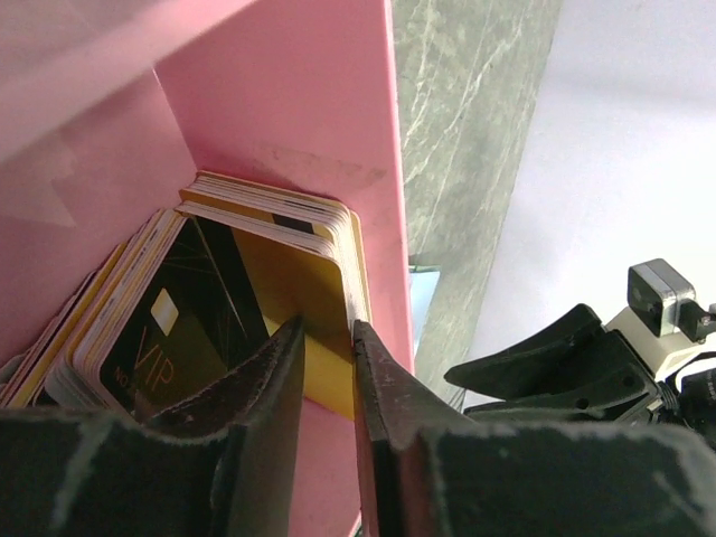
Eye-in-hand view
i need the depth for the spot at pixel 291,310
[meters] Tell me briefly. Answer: The spot at pixel 291,310 sits 0.149 m from the camera.
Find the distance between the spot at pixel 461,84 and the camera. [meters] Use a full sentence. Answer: The distance between the lens and the spot at pixel 461,84 is 0.378 m.
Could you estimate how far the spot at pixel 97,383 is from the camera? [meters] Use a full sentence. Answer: From the viewpoint of this photo, the spot at pixel 97,383 is 0.111 m away.
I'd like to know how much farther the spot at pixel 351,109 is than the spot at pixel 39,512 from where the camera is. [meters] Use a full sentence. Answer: The range offset of the spot at pixel 351,109 beyond the spot at pixel 39,512 is 0.082 m.
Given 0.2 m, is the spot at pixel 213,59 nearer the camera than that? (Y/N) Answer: Y
